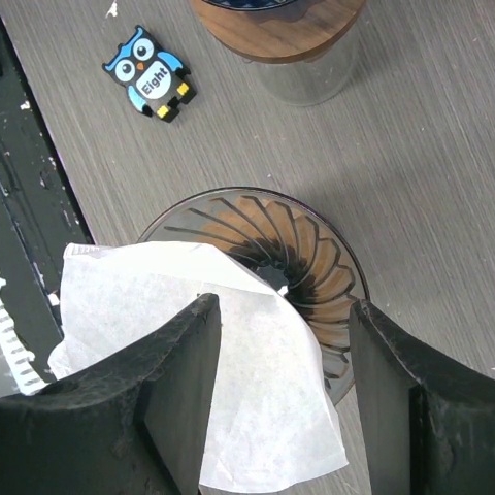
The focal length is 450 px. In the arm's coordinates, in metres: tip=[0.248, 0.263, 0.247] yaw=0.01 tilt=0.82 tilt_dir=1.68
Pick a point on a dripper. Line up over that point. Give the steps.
Dripper: at (273, 222)
Where the gripper would land: (284, 305)
Offset right in the picture ≈ -0.010 m
Offset up in the picture ≈ 0.028 m
Picture right, in the arm's axes = (cos(yaw), sin(yaw)) = (cos(0.01), sin(0.01)) = (1.000, 0.010)
Picture up, in the arm's axes = (-sin(yaw), cos(yaw)) = (-0.010, 1.000)
Move = offset right * picture right + offset up * picture up = -0.010 * (1.000, 0.010) + 0.028 * (-0.010, 1.000) = (-0.010, 0.028) m
New position = tip + move = (0.248, 0.263) + (-0.010, 0.028) = (0.238, 0.291) m
Length of the move = sqrt((-0.010)^2 + 0.028^2) = 0.030 m
Lined up before the move (within 0.02 m)? 0.030 >= 0.02, so no
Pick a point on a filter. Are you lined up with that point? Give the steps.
Filter: at (139, 294)
Where the gripper would land: (284, 305)
Offset right in the picture ≈ -0.053 m
Offset up in the picture ≈ 0.003 m
Picture right, in the arm's axes = (cos(yaw), sin(yaw)) = (cos(0.01), sin(0.01)) = (1.000, 0.010)
Picture up, in the arm's axes = (-sin(yaw), cos(yaw)) = (-0.010, 1.000)
Move = offset right * picture right + offset up * picture up = -0.053 * (1.000, 0.010) + 0.003 * (-0.010, 1.000) = (-0.053, 0.002) m
New position = tip + move = (0.248, 0.263) + (-0.053, 0.002) = (0.195, 0.265) m
Length of the move = sqrt((-0.053)^2 + 0.002^2) = 0.053 m
Lined up (within 0.02 m)? 0.053 >= 0.02, so no
